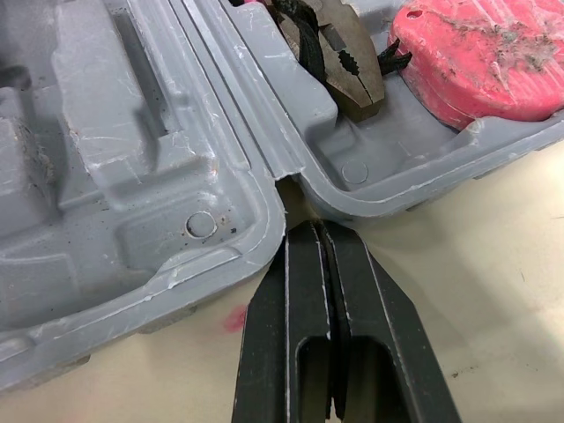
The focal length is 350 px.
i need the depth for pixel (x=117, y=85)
It's roughly 100 millimetres from the lens.
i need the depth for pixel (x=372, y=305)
It's roughly 64 millimetres from the lens.
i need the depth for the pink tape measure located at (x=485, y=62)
It's roughly 106 millimetres from the lens.
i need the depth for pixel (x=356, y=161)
It's roughly 100 millimetres from the lens.
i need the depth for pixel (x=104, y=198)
It's roughly 91 millimetres from the lens.
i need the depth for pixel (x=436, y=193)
It's roughly 91 millimetres from the lens.
